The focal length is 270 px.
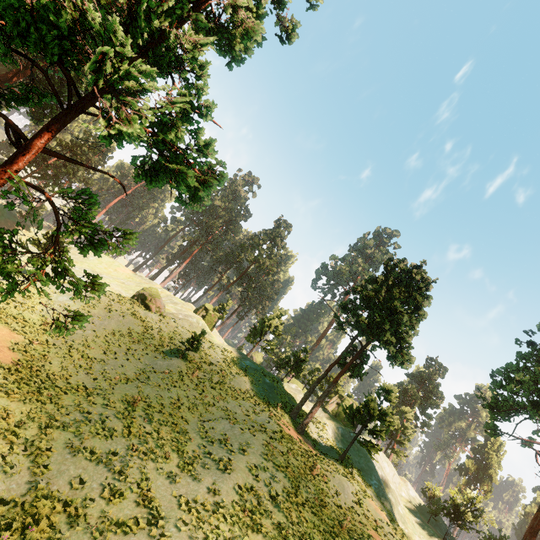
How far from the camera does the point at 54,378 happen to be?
57.9 feet

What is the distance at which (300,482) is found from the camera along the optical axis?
17.8 m

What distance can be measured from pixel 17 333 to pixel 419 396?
63394 millimetres

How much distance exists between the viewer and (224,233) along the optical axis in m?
72.1

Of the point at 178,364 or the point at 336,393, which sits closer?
the point at 178,364

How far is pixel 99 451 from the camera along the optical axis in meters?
13.1

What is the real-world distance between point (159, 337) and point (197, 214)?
52114mm

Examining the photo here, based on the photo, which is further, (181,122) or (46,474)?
(46,474)

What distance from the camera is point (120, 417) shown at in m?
15.7

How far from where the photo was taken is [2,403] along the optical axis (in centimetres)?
1269

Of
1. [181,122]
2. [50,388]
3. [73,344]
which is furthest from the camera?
[73,344]

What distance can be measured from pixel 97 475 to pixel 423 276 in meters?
34.6

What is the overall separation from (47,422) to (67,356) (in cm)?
836

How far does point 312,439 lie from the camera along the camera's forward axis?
29141 millimetres

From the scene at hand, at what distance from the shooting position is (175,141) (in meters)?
8.52

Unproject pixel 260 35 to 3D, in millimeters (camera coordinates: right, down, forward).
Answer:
(-311, -7493, 8641)

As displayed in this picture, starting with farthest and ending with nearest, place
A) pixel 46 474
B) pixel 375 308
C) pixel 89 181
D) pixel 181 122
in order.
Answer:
pixel 89 181 → pixel 375 308 → pixel 46 474 → pixel 181 122

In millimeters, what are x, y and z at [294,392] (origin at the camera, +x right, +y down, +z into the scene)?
(3705, 18273, 40188)

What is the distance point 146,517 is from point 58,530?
10.1 feet

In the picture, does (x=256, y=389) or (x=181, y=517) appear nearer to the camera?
(x=181, y=517)

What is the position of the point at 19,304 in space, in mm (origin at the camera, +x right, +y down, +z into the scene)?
(-20095, 2745, 21688)

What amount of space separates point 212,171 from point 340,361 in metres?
29.2

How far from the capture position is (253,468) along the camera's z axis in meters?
16.3
